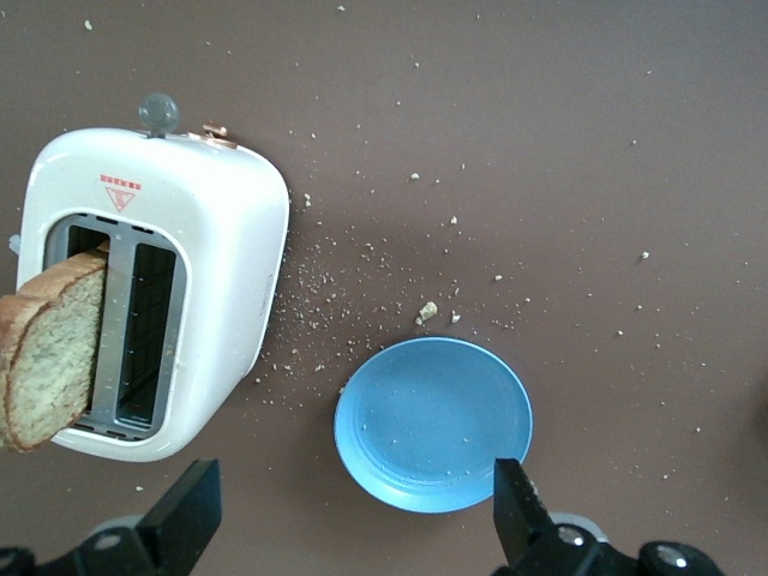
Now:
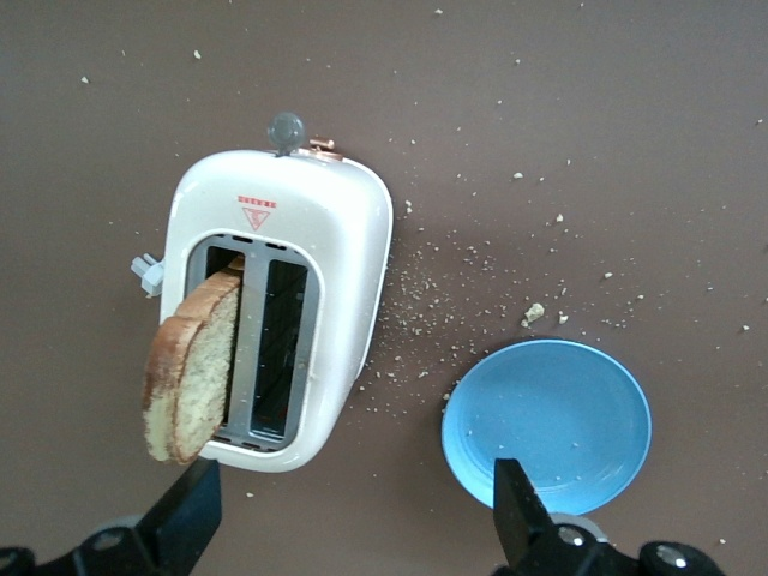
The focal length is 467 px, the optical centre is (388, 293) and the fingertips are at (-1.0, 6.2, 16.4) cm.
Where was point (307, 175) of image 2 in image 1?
[176, 158]
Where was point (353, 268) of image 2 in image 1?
[223, 255]
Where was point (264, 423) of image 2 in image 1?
[134, 411]
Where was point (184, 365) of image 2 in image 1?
[19, 346]
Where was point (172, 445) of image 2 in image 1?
[5, 431]
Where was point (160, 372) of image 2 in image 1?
out of view
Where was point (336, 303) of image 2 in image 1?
[204, 289]
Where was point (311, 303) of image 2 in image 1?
[179, 288]
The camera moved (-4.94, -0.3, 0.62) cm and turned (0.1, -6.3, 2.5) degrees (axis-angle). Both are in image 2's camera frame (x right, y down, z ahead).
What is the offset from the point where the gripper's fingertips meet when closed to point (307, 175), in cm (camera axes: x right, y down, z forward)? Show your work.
Match in image 1: (176, 158)
Lens distortion: small
Corrected for the turn = (176, 158) rotated by (-0.1, 6.3, -2.5) degrees = (230, 172)
Shift in x = 230 − 307 = -77 px
Pixels from centre = 230 − 388 = -158 px
Depth = (focal length × move right − pixels from centre × move ahead) / shift = (467 × (-4.94) − (-158) × 0.62) / (-77) = (-2306.98 − (-97.96)) / (-77) = -2209.02 / (-77) = 28.7 cm
Right of the camera = (x − centre x) × depth / focal length = (307 − 388) × 28.7 / 467 = -5.0 cm
Down from the camera = (y − centre y) × depth / focal length = (175 − 293) × 28.7 / 467 = -7.3 cm
From the fingertips = (right, down, depth) − fingertips = (-5.0, -7.3, 28.7) − (-1.0, 6.2, 16.4) = (-4.0, -13.5, 12.3) cm
Would the fingertips close on that exact spot? no
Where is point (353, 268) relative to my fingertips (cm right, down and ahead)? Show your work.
Match in image 1: (223, 255)
Lens distortion: small
Corrected for the turn = (223, 255) rotated by (-0.1, 6.3, -2.5) degrees = (277, 263)
Shift in x = 277 − 353 = -76 px
Pixels from centre = 277 − 388 = -111 px
Depth = (focal length × move right − pixels from centre × move ahead) / shift = (467 × (-4.94) − (-111) × 0.62) / (-76) = (-2306.98 − (-68.82)) / (-76) = -2238.16 / (-76) = 29.4 cm
Right of the camera = (x − centre x) × depth / focal length = (353 − 388) × 29.4 / 467 = -2.2 cm
Down from the camera = (y − centre y) × depth / focal length = (268 − 293) × 29.4 / 467 = -1.6 cm
From the fingertips = (right, down, depth) − fingertips = (-2.2, -1.6, 29.4) − (-1.0, 6.2, 16.4) = (-1.2, -7.8, 13.0) cm
Would the fingertips close on that exact spot? no
